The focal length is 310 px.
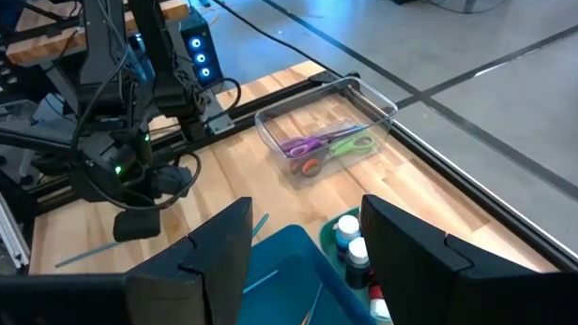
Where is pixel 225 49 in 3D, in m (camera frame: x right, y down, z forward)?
(-0.626, -1.120, 2.993)

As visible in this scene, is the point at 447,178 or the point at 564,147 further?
the point at 564,147

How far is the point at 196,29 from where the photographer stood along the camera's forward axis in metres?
2.151

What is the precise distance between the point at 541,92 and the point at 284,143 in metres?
2.250

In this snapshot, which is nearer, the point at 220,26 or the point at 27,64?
the point at 27,64

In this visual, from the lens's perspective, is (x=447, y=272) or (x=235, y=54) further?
(x=235, y=54)

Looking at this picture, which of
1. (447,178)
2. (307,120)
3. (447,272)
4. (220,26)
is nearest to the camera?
(447,272)

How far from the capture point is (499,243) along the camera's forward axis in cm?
47.0

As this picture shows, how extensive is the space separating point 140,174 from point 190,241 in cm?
42.4

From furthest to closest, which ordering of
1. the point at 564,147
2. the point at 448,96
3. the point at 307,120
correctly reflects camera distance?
the point at 448,96 → the point at 564,147 → the point at 307,120

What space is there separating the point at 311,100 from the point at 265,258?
1.457 ft

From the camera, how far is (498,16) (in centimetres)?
289.0

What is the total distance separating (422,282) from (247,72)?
2.721m

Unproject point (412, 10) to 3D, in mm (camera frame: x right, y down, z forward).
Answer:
(1283, -1584, 3173)

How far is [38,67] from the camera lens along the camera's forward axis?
1360 mm

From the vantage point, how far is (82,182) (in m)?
0.365

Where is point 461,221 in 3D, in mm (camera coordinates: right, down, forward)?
(282, 97, 503)

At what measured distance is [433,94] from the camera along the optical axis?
2.168m

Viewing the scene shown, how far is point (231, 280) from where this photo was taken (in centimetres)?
7.8

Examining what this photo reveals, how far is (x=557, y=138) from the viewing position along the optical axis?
5.777 feet

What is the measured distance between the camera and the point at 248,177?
620mm

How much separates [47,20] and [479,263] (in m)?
1.898

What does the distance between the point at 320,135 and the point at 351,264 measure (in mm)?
347
